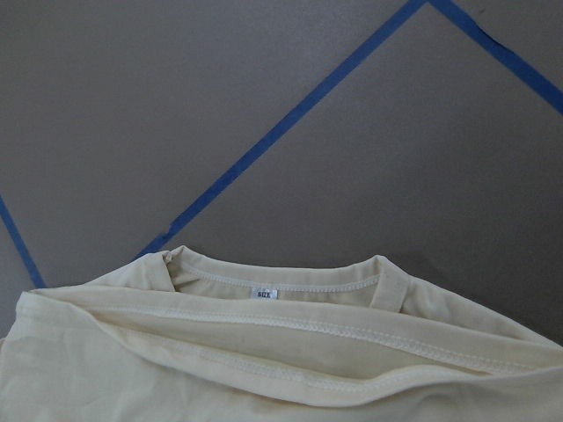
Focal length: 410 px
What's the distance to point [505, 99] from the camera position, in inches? 10.1
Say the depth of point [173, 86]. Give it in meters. 0.345
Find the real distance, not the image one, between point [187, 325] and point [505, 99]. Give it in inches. 10.5
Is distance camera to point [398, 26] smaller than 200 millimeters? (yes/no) No.
